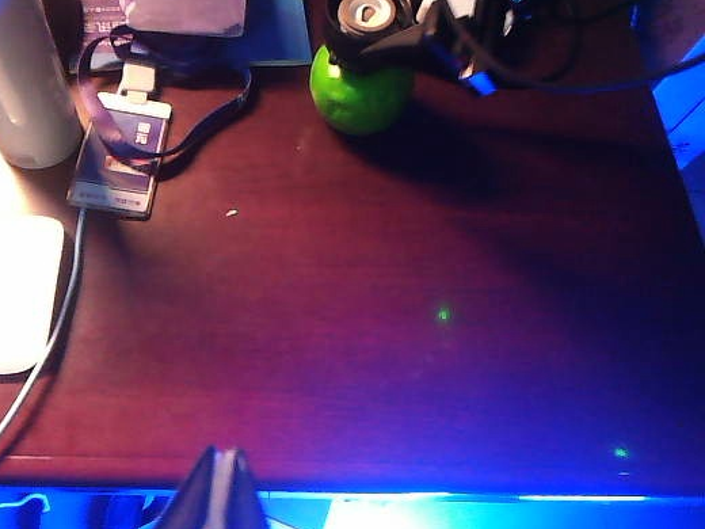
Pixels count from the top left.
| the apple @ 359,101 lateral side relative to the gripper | Right |
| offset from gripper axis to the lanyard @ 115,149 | 12.4 cm to the left, 11.0 cm down |
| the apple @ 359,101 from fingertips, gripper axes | 6.4 cm to the right, 7.2 cm down, 38.2 cm forward |
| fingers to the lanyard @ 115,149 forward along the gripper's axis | 37.6 cm |
